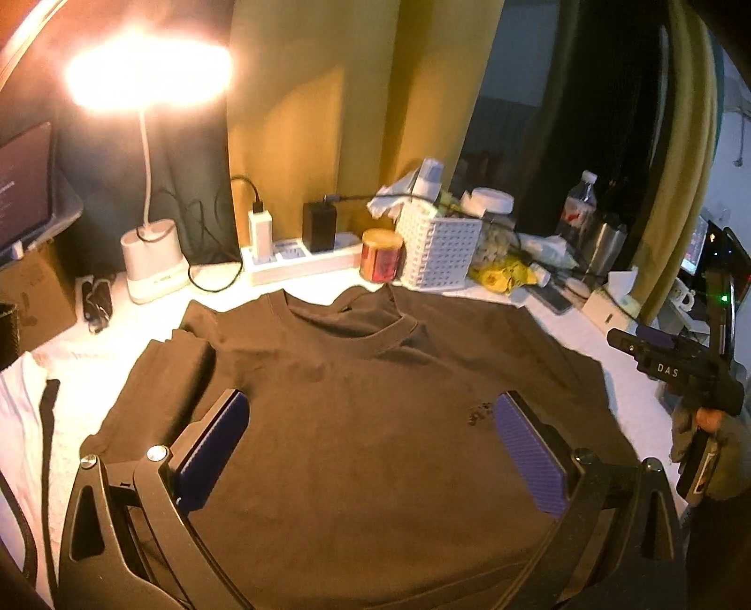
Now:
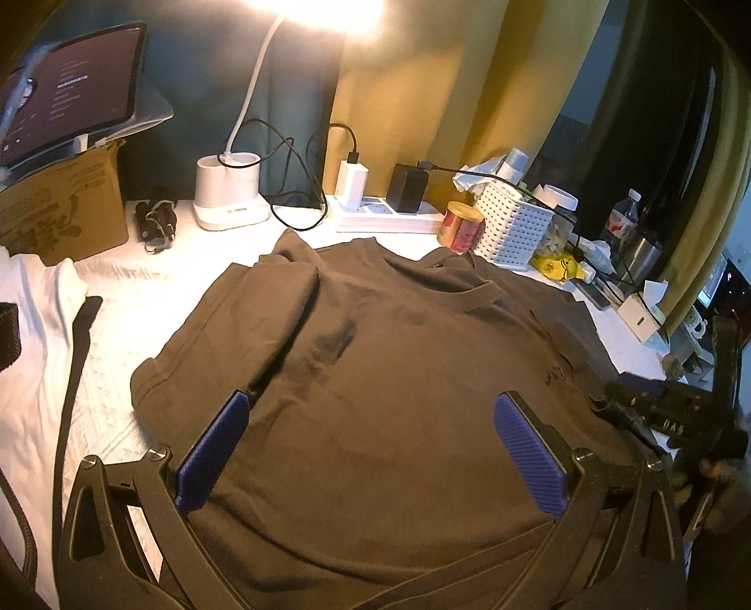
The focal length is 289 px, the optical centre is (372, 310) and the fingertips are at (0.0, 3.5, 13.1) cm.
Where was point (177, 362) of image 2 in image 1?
[112, 435]
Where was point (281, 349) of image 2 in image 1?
[179, 423]
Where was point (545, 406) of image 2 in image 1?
[473, 448]
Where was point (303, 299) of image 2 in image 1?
[195, 373]
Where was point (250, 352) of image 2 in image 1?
[158, 426]
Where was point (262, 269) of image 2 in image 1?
[169, 345]
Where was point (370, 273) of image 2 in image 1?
[271, 332]
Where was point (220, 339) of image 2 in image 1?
[140, 413]
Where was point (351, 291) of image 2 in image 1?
[244, 357]
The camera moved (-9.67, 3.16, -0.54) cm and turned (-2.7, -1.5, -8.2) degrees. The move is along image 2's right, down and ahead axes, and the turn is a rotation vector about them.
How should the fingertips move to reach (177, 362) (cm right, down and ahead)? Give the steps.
Same point in image 1: (112, 435)
Lens distortion: too large to triangulate
Estimated depth ≈ 17.1 cm
Right of the camera ≈ -14.1 cm
Down from the camera ≈ 3.8 cm
Offset = (right, down, depth) - fingertips = (-14.1, 3.8, 17.1) - (0.0, 3.5, 13.1) = (-14.1, 0.3, 4.0) cm
If I closed now, would that point be between the fingertips? no
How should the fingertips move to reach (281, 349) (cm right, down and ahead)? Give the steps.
Same point in image 1: (179, 423)
Lens distortion: too large to triangulate
Estimated depth ≈ 20.0 cm
Right of the camera ≈ -6.6 cm
Down from the camera ≈ 2.8 cm
Offset = (right, down, depth) - fingertips = (-6.6, 2.8, 20.0) - (0.0, 3.5, 13.1) = (-6.6, -0.7, 6.9) cm
If I closed now, would that point be between the fingertips? no
